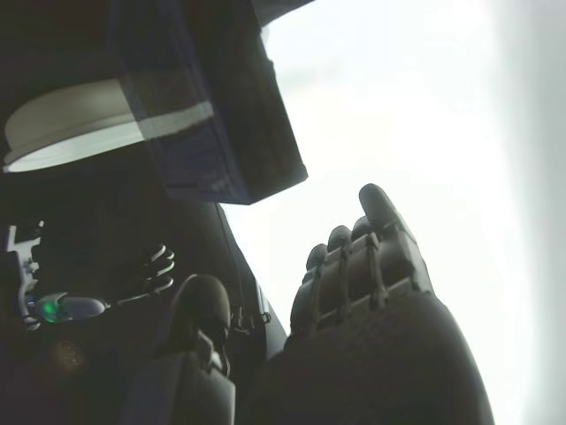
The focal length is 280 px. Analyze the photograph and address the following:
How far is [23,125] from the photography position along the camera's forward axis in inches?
10.77
